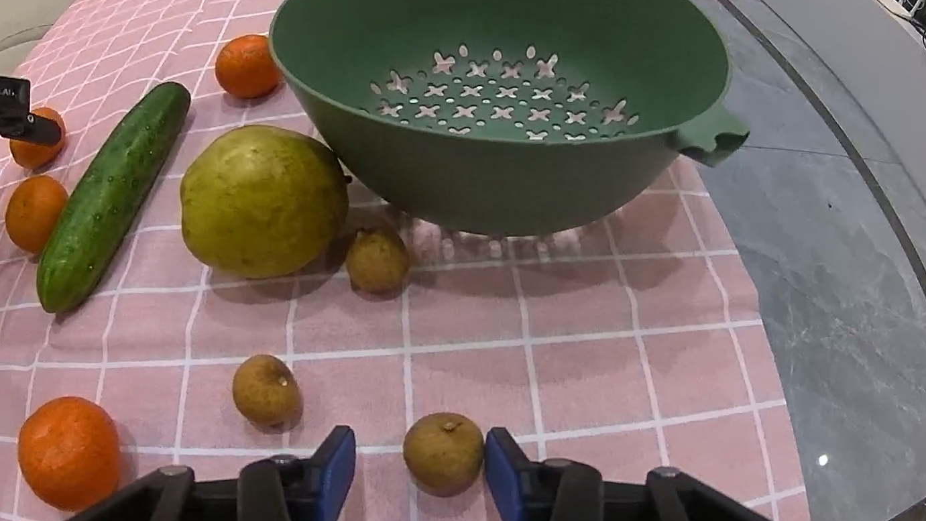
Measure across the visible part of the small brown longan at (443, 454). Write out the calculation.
True size: about 2.8 cm
Endpoints: (443, 412), (443, 497)
Apparent size = 497 - 412 = 85 px
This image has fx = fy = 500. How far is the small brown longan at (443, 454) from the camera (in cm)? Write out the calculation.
Depth = focal length * true size / apparent size = 500 * 2.8 / 85 = 16.5 cm
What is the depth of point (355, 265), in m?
0.193
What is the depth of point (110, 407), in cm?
18.4
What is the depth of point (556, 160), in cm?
14.0
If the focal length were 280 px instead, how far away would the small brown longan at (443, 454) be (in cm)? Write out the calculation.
Depth = focal length * true size / apparent size = 280 * 2.8 / 85 = 9.2 cm
